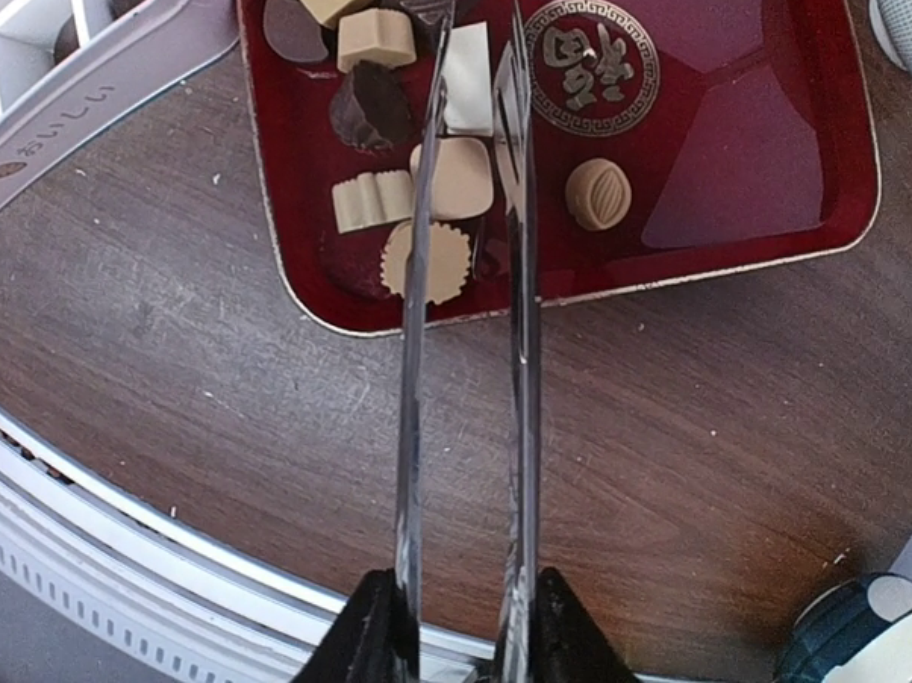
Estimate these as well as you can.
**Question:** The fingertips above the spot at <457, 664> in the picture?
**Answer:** yes

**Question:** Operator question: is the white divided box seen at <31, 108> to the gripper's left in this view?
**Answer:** yes

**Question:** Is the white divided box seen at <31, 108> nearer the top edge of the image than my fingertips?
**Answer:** yes

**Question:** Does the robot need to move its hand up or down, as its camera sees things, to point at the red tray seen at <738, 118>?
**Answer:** up

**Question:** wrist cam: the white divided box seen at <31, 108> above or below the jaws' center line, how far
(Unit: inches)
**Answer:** up by 4.0 in

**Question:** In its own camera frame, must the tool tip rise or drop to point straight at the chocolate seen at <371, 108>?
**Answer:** up

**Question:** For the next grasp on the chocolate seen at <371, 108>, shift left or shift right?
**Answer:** left

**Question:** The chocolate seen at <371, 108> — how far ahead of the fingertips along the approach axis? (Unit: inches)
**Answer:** 3.9 in

